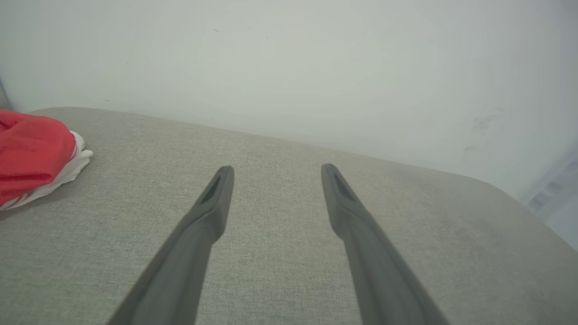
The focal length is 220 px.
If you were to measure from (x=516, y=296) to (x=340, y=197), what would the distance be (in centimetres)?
37.3

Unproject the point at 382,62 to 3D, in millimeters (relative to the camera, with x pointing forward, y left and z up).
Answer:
(569, -247, 241)

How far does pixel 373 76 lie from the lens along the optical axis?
58.5 centimetres

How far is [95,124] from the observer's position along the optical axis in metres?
0.36

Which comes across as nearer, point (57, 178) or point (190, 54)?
point (57, 178)

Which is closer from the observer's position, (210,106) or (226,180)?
(226,180)

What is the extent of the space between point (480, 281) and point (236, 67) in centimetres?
60.8

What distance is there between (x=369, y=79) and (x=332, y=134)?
18.3 centimetres

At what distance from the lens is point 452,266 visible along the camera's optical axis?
0.906ft

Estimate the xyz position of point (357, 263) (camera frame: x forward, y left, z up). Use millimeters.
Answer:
(65, -21, -32)

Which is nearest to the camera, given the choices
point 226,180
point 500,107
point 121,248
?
point 226,180

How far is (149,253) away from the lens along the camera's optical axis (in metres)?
0.20

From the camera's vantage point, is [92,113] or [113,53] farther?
[113,53]

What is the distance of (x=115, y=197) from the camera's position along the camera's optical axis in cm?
24.3

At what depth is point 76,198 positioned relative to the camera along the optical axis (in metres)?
0.23

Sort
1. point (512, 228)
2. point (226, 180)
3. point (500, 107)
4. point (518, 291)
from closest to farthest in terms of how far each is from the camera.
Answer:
point (226, 180), point (518, 291), point (512, 228), point (500, 107)

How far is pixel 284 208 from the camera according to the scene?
28.9cm

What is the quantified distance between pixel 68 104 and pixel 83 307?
66.0 cm

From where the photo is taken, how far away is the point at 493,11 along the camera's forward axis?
1.685 ft

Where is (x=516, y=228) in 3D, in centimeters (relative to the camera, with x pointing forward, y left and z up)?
(40.2, -44.3, -14.2)

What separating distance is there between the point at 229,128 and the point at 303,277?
49.9 centimetres

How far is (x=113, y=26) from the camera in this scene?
1.597 ft

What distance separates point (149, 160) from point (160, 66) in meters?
0.35
